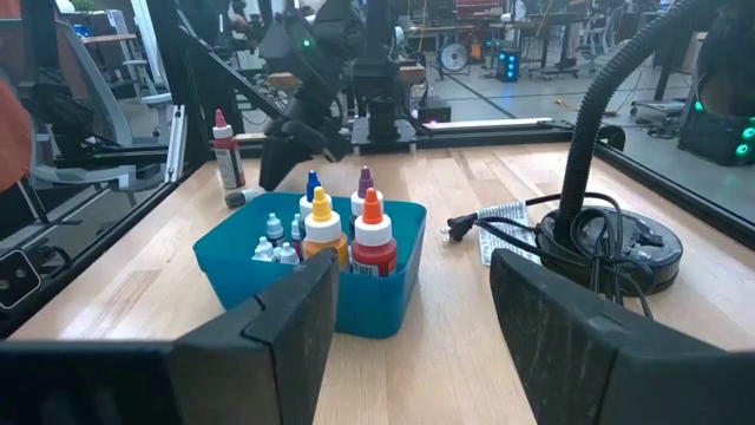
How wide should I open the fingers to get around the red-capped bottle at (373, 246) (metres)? 0.025 metres
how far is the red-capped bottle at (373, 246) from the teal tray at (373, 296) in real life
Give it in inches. 1.5 inches
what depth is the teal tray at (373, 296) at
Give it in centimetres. 27.7 centimetres
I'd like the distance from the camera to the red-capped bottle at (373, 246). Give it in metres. 0.270 metres
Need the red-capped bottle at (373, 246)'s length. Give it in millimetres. 61 millimetres
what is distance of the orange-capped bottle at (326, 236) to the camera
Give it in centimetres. 28.1 centimetres
